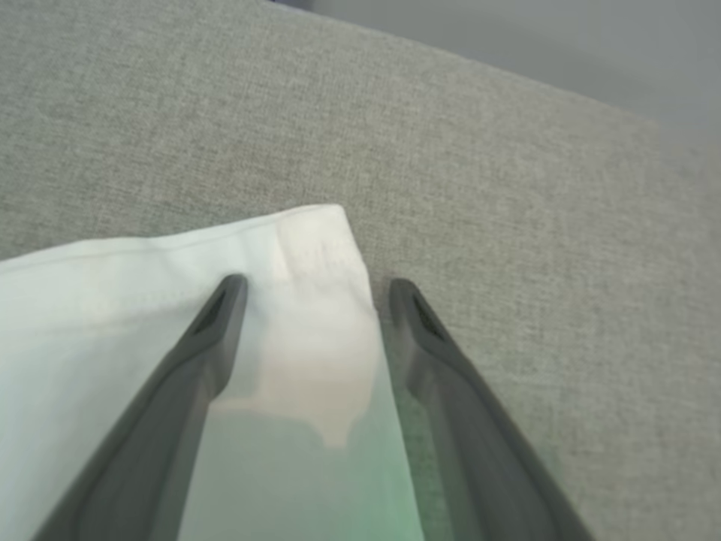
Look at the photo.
**How much distance separates the camera from the surface at (512, 174)? A rough figure will do.**
Approximately 148mm.

**i need the depth for the surface at (553, 306)
A rough figure will do.**
It's roughly 135mm from the lens.

**distance from camera to the surface at (89, 271)? A rough figure will do.**
Somewhere near 96mm.

**Tell me the distance from the viewpoint to the surface at (110, 466). A rough figure will do.**
Somewhere near 54mm.

**Kindly provide the distance between the surface at (258, 272) and the surface at (89, 271). A rough figure will do.**
That's roughly 48mm.

**From where this photo was taken, how far away is the surface at (258, 272)? A rough figure will do.**
Somewhere near 107mm.

**What's the distance from my viewpoint to the surface at (59, 169)? A rough figure will do.**
Estimated at 99mm.

**Tell me the distance from the camera to the surface at (39, 77). A rough figure will do.**
Maybe 104mm.

